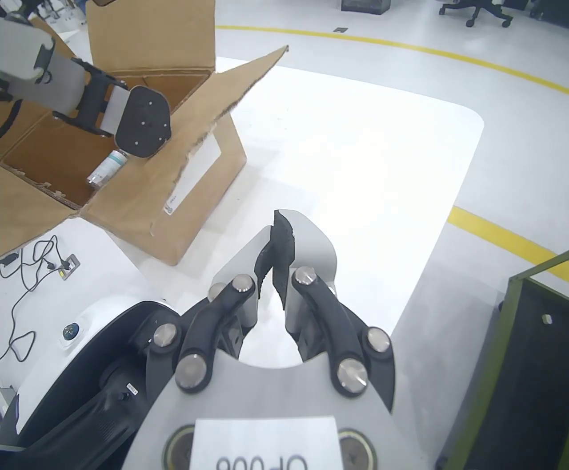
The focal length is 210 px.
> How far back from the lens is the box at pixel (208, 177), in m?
0.338
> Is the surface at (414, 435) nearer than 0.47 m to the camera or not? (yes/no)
No
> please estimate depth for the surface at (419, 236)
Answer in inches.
11.2
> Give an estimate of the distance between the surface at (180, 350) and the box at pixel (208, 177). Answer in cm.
30.6
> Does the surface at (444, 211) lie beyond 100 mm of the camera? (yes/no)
Yes
